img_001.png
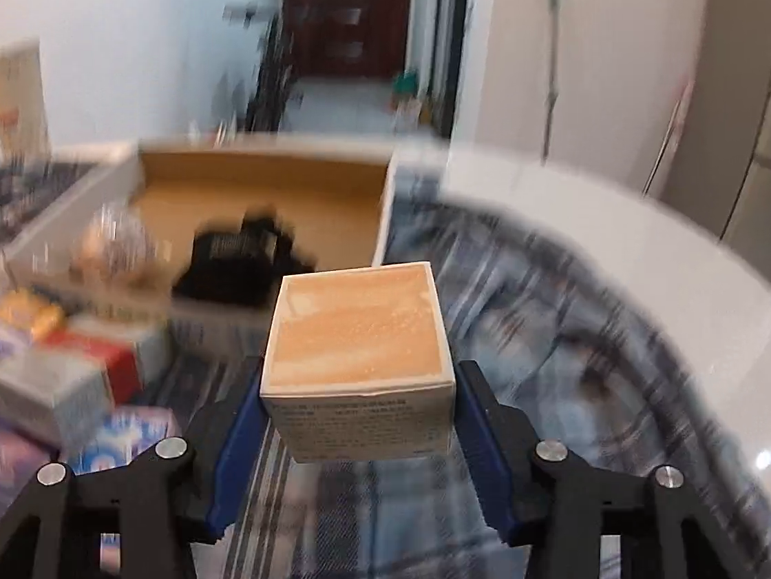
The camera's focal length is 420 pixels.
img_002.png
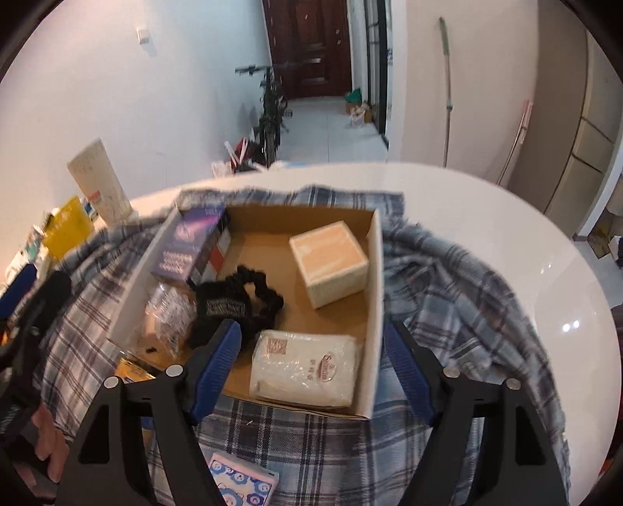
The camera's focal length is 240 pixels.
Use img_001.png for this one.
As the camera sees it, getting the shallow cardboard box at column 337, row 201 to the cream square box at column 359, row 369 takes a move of 0.017 metres to the right, 0.075 metres down and 0.241 metres back.
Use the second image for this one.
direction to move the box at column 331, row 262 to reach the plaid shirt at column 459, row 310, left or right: right
